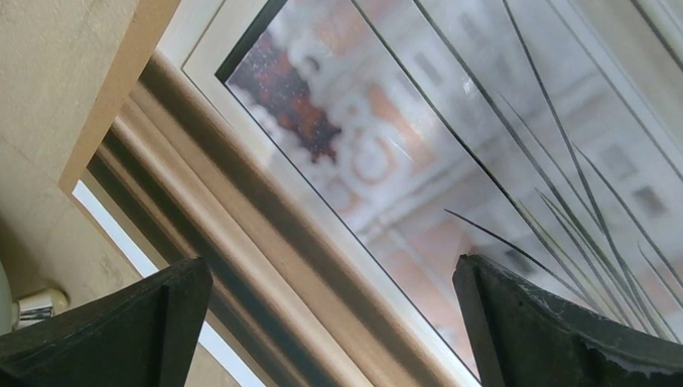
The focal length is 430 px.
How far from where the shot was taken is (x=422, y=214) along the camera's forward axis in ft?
0.49

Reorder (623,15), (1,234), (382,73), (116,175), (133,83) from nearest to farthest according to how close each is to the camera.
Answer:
(623,15) < (382,73) < (133,83) < (116,175) < (1,234)

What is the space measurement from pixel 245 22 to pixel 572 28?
0.10m

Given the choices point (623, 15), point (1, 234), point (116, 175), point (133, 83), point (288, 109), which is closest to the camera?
point (623, 15)

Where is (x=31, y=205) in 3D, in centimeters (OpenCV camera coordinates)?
(-18.7, 0.7, 26.7)

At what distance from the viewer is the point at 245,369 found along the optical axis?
0.801 ft

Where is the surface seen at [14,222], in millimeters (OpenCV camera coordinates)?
(-211, 19, 286)

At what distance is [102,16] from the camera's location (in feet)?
0.58

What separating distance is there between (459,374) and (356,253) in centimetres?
6.6

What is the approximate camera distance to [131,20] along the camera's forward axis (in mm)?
170

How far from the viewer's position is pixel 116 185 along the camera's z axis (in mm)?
220

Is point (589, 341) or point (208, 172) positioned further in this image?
point (208, 172)

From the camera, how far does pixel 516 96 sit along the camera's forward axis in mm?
119

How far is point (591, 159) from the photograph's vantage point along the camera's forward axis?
0.385 feet

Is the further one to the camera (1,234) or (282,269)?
(1,234)

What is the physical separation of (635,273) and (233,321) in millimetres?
182

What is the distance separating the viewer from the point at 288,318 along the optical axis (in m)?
0.21

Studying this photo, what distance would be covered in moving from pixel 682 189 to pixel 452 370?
0.11 metres

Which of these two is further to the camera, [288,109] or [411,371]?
[411,371]

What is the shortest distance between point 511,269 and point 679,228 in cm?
4.9

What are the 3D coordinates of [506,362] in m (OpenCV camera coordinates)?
(0.043, 0.044, 0.111)

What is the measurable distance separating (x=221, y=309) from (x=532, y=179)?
169mm

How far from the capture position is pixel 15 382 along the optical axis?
0.07 m
